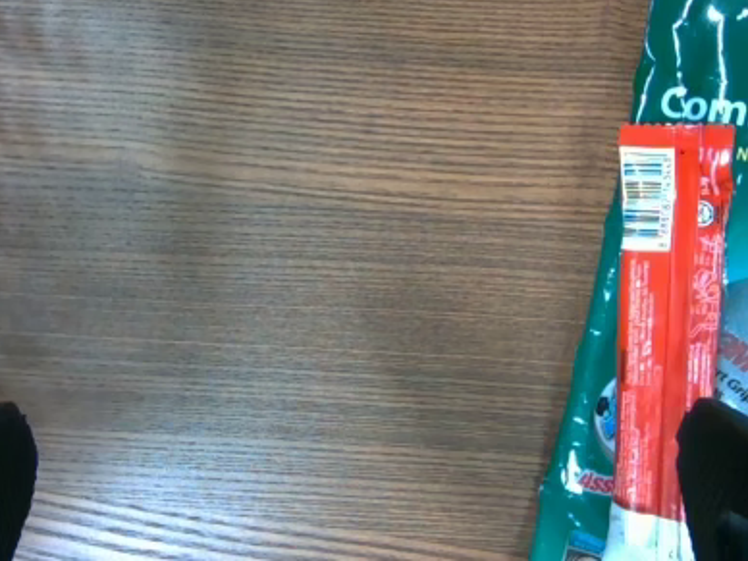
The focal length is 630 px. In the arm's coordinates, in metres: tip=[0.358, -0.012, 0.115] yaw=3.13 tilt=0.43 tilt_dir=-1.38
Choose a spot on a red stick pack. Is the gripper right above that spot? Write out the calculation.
Red stick pack: at (673, 155)
Going straight down, the gripper lands at: (391, 299)
Gap right in the picture ≈ 0.087 m
Gap up in the picture ≈ 0.050 m
Picture right, in the arm's axes = (cos(yaw), sin(yaw)) = (cos(3.13), sin(3.13)) = (-1.000, 0.012)
Picture up, in the arm's axes = (-sin(yaw), cos(yaw)) = (-0.012, -1.000)
Move = gap right × picture right + gap up × picture up = 0.087 × (-1.000, 0.012) + 0.050 × (-0.012, -1.000) = (-0.088, -0.049) m
New position = tip + move = (0.358, -0.012) + (-0.088, -0.049) = (0.270, -0.061) m
Length of the move = √((-0.088)² + (-0.049)²) = 0.101 m
Lined up (within 0.02 m)? 0.101 ≥ 0.02, so no
